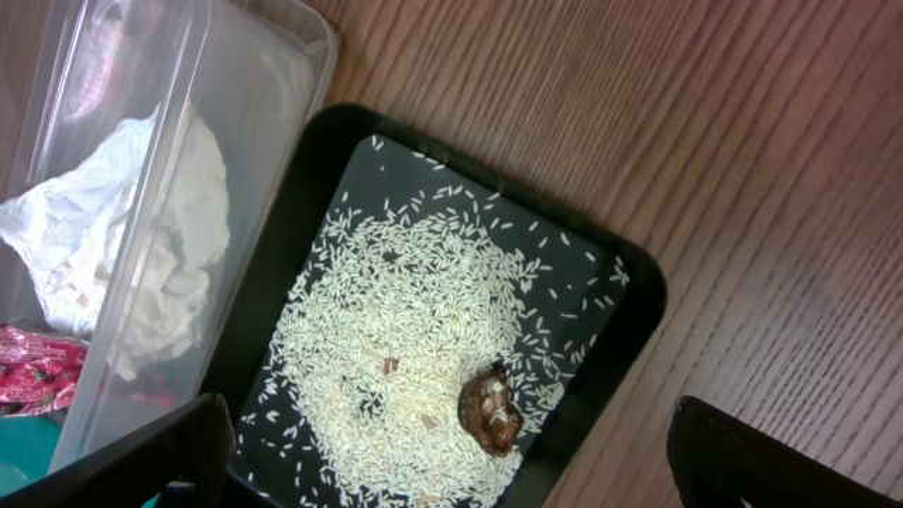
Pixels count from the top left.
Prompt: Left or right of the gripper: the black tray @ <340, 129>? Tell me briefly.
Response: That's left.

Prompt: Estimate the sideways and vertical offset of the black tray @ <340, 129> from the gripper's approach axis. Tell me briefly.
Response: You'd move 5.7 centimeters left and 3.1 centimeters up.

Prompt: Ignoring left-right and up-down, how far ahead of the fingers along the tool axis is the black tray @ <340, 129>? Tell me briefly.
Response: Looks like 17.1 centimeters.

